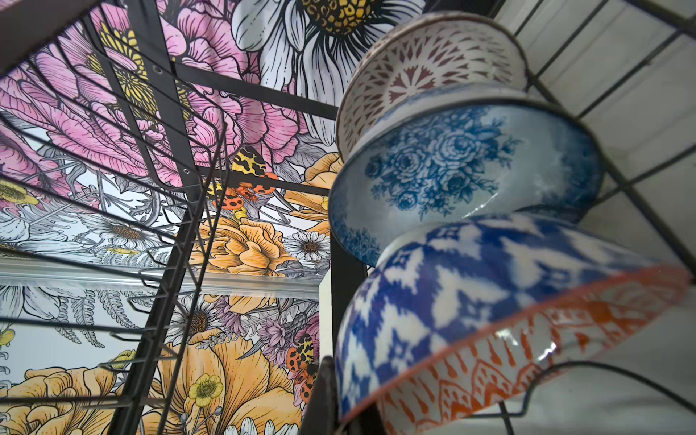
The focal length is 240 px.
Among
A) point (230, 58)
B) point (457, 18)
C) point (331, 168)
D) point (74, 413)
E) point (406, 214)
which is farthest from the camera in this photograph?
point (74, 413)

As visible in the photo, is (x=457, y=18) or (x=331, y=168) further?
(x=331, y=168)

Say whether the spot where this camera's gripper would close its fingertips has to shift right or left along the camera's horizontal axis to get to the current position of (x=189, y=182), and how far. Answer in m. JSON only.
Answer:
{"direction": "left", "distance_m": 0.162}

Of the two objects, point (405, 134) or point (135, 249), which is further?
point (135, 249)

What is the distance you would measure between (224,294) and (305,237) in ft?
0.98

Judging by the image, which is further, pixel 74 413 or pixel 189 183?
pixel 74 413

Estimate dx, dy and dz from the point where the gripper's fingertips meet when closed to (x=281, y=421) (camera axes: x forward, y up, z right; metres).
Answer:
(0.461, -0.356, -0.134)

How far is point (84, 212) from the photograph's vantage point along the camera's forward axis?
1.396ft

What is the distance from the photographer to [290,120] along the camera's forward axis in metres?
0.30

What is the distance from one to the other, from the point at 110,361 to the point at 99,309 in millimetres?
116

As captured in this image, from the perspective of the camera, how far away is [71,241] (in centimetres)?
49.2

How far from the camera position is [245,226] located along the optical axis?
1.586 ft

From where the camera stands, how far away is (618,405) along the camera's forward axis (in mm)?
101

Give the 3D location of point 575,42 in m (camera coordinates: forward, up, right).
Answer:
(0.115, 0.083, 0.111)

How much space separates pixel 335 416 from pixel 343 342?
0.02m

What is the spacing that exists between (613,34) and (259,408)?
707 millimetres

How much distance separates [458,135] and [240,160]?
0.989ft

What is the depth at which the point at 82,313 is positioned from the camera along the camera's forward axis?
541 mm

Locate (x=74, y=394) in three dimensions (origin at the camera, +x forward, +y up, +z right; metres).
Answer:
(0.478, -0.300, -0.526)

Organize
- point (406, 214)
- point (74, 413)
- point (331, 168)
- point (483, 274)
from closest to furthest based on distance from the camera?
point (483, 274) < point (406, 214) < point (331, 168) < point (74, 413)

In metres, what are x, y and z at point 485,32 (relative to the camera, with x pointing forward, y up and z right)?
(0.121, 0.092, 0.072)

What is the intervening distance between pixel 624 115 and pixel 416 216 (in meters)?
0.10

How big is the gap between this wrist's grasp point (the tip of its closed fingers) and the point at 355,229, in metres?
0.08

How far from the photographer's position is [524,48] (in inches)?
5.50

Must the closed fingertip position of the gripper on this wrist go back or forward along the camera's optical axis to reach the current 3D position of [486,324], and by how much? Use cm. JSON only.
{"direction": "back", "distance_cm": 4.4}

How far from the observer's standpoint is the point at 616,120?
0.10 m

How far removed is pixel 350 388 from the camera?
2.47 inches
